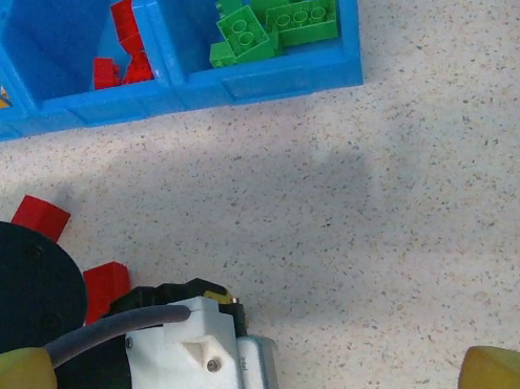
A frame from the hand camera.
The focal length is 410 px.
Prompt: What move in the gripper's own frame would carry the fingertips to the blue tray at (268, 79) in mm? No need to be exact.
Response: 13 millimetres to the right, 27 millimetres up, 268 millimetres forward

